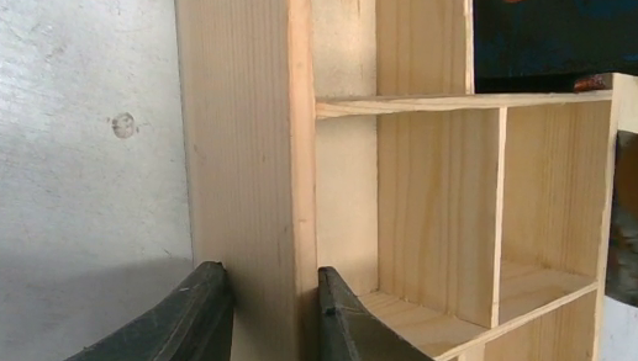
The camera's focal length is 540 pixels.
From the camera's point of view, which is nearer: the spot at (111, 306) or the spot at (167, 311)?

The spot at (167, 311)

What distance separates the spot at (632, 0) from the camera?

16.1 centimeters

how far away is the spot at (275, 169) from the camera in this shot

12.2 centimeters

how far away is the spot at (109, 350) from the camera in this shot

8.2 centimeters

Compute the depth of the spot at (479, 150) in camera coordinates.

17.2 centimeters

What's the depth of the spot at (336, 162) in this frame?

19.0 centimeters

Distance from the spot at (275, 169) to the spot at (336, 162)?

6.9 centimeters

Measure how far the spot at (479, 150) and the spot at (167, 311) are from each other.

11.2 centimeters

